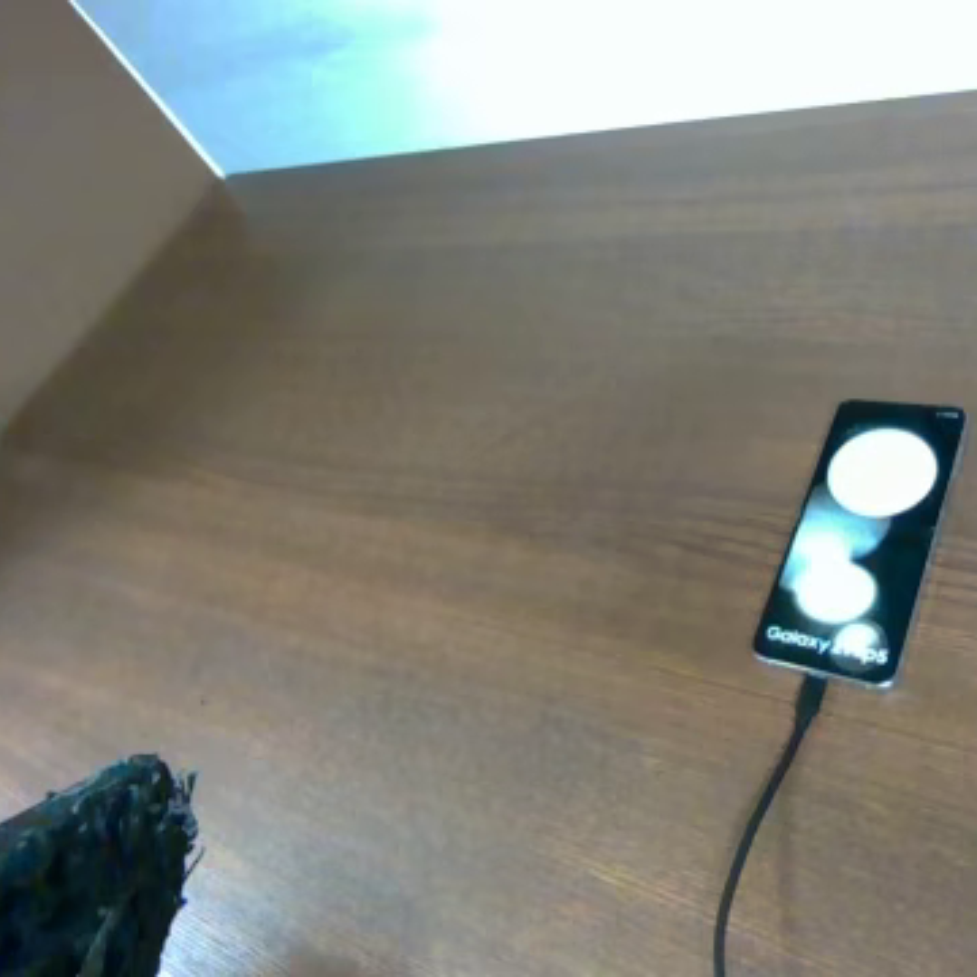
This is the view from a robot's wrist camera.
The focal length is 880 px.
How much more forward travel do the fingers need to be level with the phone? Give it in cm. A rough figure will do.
32
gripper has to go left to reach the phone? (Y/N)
N
